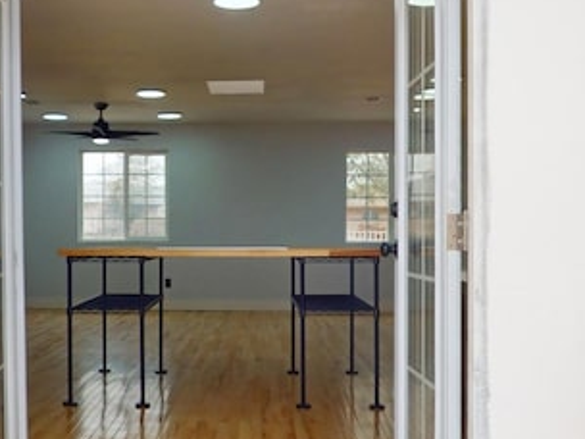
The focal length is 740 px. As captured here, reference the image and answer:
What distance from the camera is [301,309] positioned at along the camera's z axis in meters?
4.40

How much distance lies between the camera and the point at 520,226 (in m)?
1.93

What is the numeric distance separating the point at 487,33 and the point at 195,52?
10.8ft

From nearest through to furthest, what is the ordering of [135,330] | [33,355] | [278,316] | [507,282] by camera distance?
[507,282], [33,355], [135,330], [278,316]

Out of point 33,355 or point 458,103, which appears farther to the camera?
point 33,355

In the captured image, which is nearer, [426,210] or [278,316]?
[426,210]

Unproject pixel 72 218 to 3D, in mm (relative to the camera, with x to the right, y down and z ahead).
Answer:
(-2705, -12, 8889)

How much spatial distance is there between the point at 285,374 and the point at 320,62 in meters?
2.23

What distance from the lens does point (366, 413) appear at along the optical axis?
4157mm

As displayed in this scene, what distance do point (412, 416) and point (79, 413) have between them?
220 centimetres

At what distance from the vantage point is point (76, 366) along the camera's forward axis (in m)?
5.32

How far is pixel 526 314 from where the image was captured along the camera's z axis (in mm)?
1931

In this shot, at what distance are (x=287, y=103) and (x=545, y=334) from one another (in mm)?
5590

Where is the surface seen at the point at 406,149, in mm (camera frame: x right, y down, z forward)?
(386, -239, 2594)

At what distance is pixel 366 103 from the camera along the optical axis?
7325mm

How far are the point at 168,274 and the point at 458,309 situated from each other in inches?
285

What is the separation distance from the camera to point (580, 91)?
1943mm

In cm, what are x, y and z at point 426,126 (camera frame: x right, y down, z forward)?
(41, -29, 237)

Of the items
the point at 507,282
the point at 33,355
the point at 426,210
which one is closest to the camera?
the point at 507,282

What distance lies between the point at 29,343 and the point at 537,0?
18.0 feet

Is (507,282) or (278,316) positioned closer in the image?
(507,282)

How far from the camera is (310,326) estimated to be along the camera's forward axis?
7.61 m

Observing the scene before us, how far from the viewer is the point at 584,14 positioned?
1.94 m
